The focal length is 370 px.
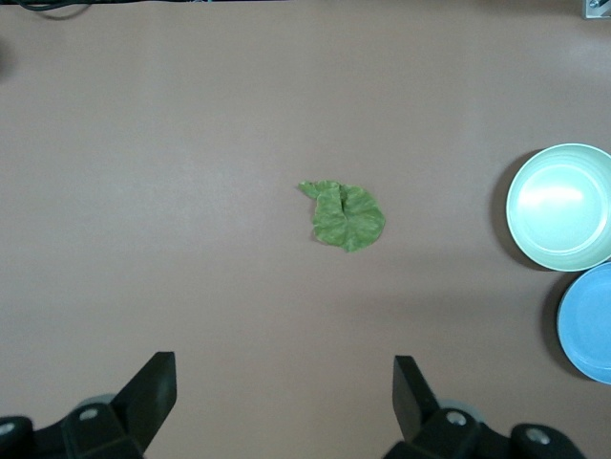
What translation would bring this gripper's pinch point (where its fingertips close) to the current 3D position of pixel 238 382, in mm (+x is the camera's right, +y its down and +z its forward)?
(-106, 183, 446)

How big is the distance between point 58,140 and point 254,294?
41.0 centimetres

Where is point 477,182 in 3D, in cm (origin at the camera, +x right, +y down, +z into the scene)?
(27.3, -8.3, 59.4)

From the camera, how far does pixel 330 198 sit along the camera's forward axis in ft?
1.920

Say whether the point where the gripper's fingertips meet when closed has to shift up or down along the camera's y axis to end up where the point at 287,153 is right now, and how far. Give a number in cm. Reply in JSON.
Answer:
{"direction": "up", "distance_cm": 19.1}

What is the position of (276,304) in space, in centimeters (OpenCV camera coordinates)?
(-5.3, 11.6, 60.5)

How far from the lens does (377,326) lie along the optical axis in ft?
1.979

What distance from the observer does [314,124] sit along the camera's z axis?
59.6cm

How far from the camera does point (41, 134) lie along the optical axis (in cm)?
60.4

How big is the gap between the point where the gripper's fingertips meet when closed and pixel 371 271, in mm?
451

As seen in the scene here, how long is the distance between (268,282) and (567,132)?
53.9 cm

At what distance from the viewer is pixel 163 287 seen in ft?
1.994

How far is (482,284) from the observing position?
0.598 metres

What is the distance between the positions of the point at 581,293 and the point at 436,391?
0.919 ft

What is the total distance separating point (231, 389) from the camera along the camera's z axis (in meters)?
0.611

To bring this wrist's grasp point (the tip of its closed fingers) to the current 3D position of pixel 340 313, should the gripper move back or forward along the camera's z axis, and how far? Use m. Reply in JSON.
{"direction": "forward", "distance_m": 0.440}

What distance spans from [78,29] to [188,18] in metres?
0.181

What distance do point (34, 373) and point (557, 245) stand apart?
2.897ft

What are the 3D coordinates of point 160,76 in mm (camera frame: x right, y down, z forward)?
(-240, -254, 598)

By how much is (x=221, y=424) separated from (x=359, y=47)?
2.154 feet

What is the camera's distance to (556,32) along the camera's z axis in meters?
0.585

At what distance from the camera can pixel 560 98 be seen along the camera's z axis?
58.7cm
